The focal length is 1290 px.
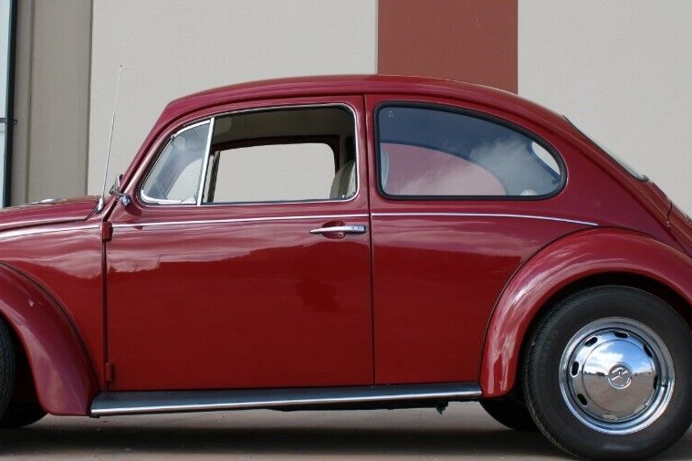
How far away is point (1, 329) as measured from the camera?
212 inches

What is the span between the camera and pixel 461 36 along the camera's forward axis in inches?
467

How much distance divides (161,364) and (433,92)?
168 cm

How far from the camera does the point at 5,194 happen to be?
12938mm

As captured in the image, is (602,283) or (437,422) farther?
(437,422)

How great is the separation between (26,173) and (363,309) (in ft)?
27.4

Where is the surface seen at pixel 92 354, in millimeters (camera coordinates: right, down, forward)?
(-1088, 534, 5506)

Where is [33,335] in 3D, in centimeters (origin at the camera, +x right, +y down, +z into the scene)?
(-132, 44, 538)

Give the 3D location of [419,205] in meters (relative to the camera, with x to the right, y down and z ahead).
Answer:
(0.31, -0.11, 5.50)

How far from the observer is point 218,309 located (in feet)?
17.9

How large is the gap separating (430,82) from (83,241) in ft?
5.55

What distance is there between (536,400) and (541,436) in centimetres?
123

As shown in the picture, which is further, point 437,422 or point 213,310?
point 437,422

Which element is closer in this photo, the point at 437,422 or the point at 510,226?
the point at 510,226

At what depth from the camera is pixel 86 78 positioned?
1286cm

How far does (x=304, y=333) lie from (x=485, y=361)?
0.76m

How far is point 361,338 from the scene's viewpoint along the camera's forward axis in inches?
213

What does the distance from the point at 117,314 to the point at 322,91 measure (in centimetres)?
134

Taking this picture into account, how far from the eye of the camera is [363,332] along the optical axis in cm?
541

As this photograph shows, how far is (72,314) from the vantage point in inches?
217

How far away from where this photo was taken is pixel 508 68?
11748 mm
